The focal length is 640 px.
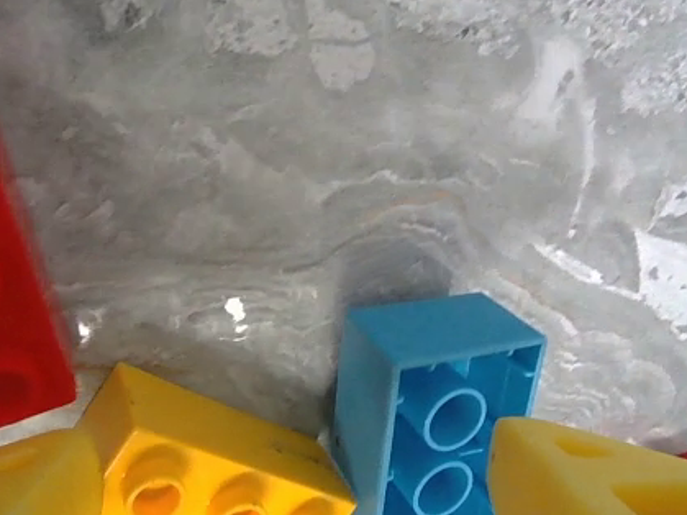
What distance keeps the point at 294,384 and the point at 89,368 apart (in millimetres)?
40

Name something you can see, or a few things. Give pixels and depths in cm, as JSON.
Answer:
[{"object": "upturned blue brick", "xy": [432, 456], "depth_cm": 11.8}, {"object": "yellow brick", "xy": [220, 505], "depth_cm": 10.7}]

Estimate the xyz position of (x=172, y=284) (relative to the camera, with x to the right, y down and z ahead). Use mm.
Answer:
(-29, 5, 108)

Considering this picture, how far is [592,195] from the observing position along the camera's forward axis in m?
0.144

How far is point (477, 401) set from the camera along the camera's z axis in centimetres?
11.3

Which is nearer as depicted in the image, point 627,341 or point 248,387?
point 248,387

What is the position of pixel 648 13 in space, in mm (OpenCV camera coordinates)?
(61, -49, 131)

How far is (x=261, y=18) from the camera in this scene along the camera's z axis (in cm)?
9.7

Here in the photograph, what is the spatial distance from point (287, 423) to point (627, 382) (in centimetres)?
9.6

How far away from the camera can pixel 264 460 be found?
11.3cm

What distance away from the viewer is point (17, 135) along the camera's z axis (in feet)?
0.290

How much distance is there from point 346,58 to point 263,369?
6.0cm

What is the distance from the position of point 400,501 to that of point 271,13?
9.1 centimetres

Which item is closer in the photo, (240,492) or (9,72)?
(9,72)

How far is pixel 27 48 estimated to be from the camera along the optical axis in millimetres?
85

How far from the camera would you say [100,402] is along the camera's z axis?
0.107 metres

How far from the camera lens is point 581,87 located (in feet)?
0.429

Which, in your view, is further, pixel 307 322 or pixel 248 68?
pixel 307 322
